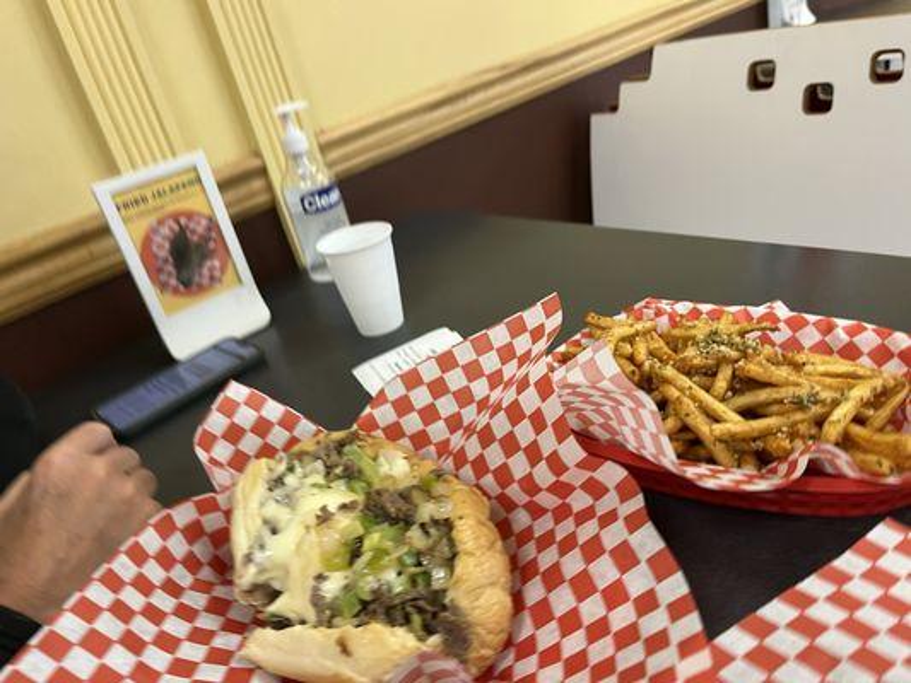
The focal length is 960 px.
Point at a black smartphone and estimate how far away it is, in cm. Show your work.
Location: (176, 386)
Opposite edges: (105, 422), (258, 347)
Apparent size = √((258 − 105)² + (422 − 347)²) = 170 px
Physical size ≈ 13.8 cm
Distance from the camera = focal length × physical size ÷ apparent size = 960 × 13.8 ÷ 170 = 77.9 cm
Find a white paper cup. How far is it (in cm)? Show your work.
Location: (366, 275)
Opposite edges: (349, 226), (385, 333)
Apparent size = √((385 − 349)² + (333 − 226)²) = 113 px
Physical size ≈ 9.4 cm
Distance from the camera = focal length × physical size ÷ apparent size = 960 × 9.4 ÷ 113 = 79.9 cm
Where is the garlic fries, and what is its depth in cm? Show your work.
Location: (754, 395)
Opposite edges: (566, 347), (908, 436)
Apparent size = √((908 − 566)² + (436 − 347)²) = 353 px
Physical size ≈ 21.6 cm
Distance from the camera = focal length × physical size ÷ apparent size = 960 × 21.6 ÷ 353 = 58.7 cm
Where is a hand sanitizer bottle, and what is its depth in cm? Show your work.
Location: (308, 193)
Opposite edges: (289, 103), (327, 280)
Apparent size = √((327 − 289)² + (280 − 103)²) = 181 px
Physical size ≈ 17.4 cm
Distance from the camera = focal length × physical size ÷ apparent size = 960 × 17.4 ÷ 181 = 92.3 cm
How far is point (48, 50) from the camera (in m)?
0.871
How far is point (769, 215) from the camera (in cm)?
118.3
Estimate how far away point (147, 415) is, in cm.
73.8
